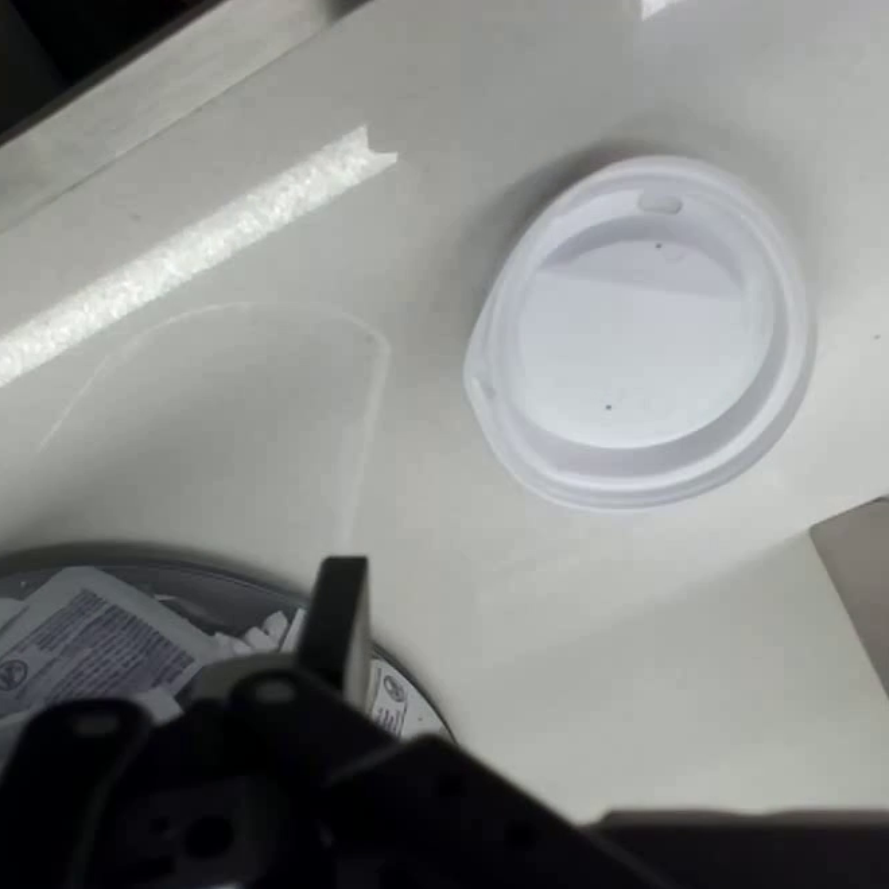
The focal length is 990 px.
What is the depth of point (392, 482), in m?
0.293
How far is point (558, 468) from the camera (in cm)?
28.8
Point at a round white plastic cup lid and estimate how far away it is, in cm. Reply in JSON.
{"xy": [641, 338], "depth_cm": 26.5}
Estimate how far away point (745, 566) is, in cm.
30.5
